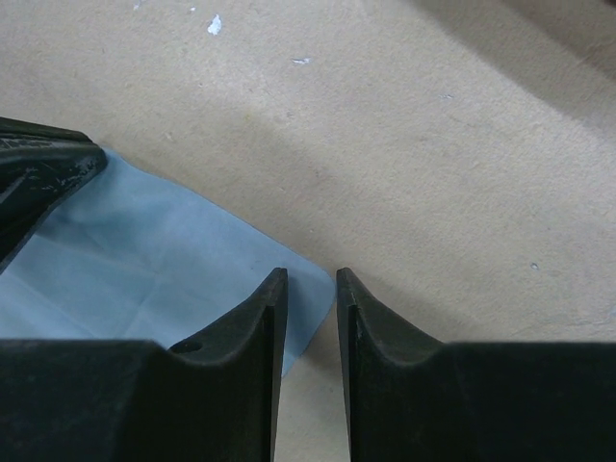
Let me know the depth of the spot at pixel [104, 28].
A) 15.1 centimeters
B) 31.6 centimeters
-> A) 15.1 centimeters
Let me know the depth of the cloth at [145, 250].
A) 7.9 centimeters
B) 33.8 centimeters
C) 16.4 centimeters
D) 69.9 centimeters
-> C) 16.4 centimeters
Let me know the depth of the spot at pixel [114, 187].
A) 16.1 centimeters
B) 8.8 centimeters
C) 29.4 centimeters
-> A) 16.1 centimeters
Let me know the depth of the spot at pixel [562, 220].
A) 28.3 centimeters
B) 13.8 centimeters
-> B) 13.8 centimeters
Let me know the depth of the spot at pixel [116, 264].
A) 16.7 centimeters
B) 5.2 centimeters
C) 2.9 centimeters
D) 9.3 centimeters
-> A) 16.7 centimeters
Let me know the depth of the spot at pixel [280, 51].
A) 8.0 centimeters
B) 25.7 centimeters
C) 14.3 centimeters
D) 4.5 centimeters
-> C) 14.3 centimeters
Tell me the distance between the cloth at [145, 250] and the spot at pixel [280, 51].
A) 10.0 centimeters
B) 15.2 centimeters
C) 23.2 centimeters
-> A) 10.0 centimeters
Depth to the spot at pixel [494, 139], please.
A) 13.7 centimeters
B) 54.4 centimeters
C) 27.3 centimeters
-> A) 13.7 centimeters
